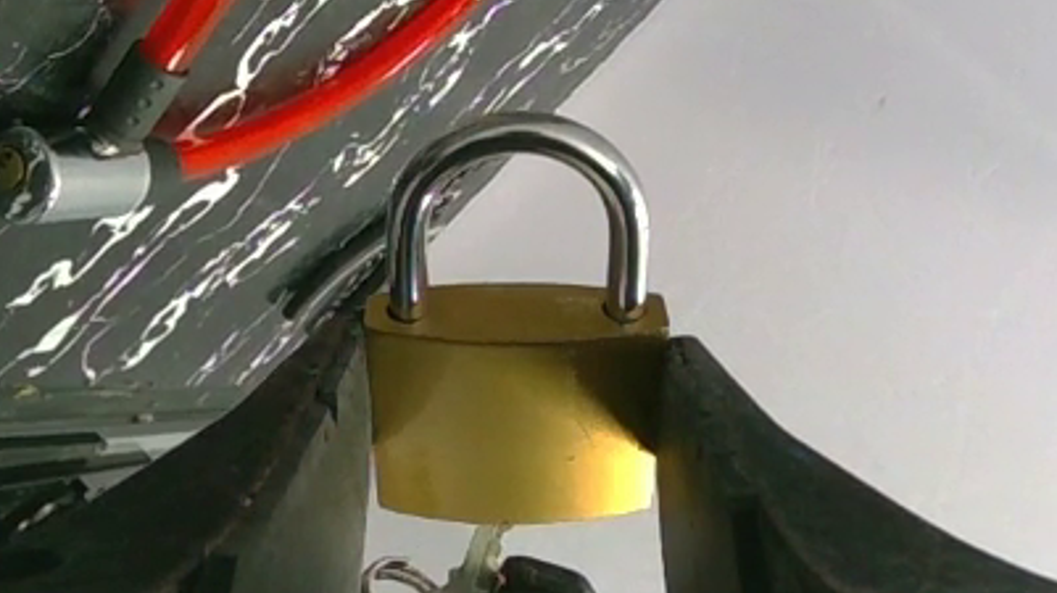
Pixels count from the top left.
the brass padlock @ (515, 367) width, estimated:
3.7 centimeters.
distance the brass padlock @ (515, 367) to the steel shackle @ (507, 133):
2.8 centimeters.
